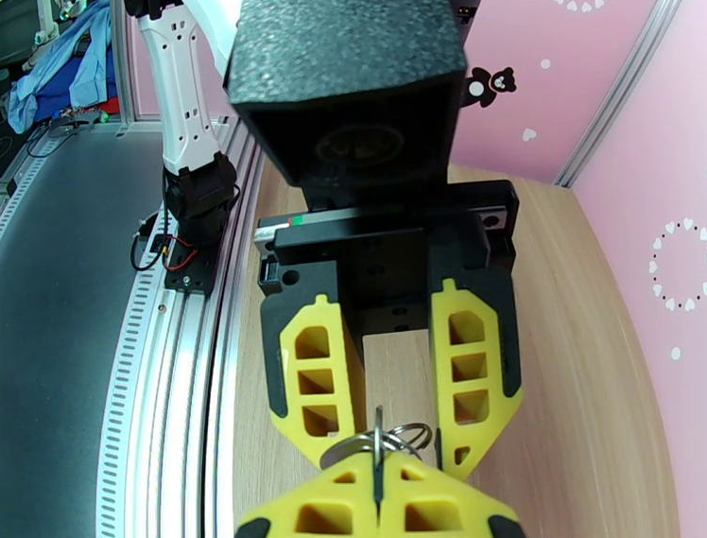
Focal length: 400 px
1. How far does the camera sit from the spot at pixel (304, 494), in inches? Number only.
2.8
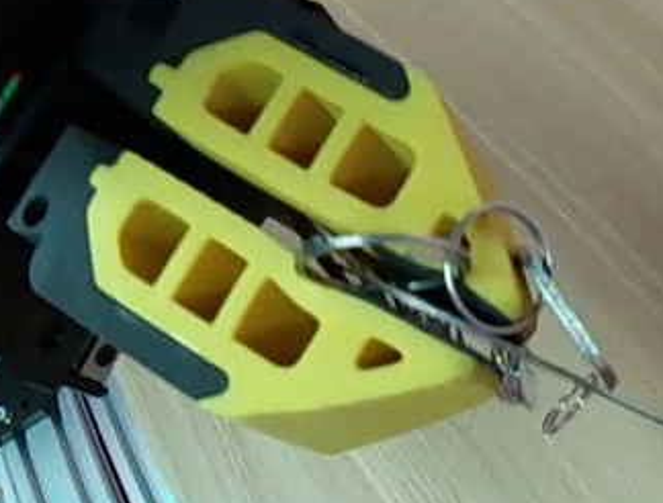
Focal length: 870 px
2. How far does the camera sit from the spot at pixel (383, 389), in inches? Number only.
4.3
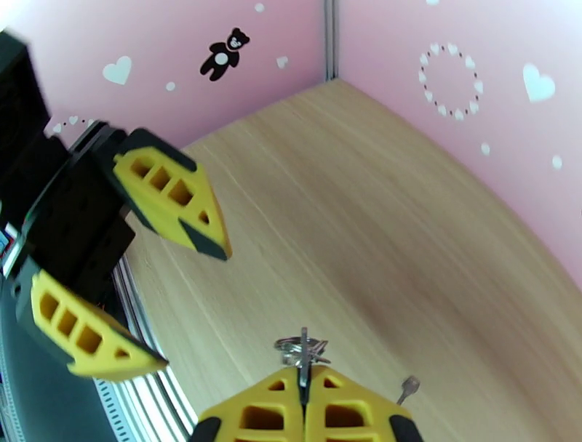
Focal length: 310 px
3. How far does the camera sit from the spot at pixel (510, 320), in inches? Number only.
16.0
